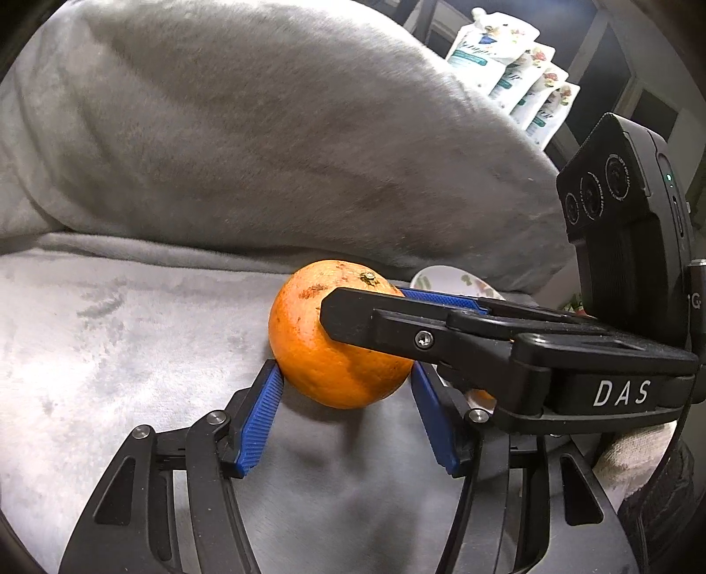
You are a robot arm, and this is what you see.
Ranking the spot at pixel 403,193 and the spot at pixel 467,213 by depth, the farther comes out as the spot at pixel 467,213.
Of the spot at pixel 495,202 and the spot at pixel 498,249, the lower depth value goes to the spot at pixel 495,202.
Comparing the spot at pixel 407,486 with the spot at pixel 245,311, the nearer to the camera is the spot at pixel 407,486.
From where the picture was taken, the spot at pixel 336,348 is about 4.0 inches away.
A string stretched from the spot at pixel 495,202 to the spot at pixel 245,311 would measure 9.2 inches.
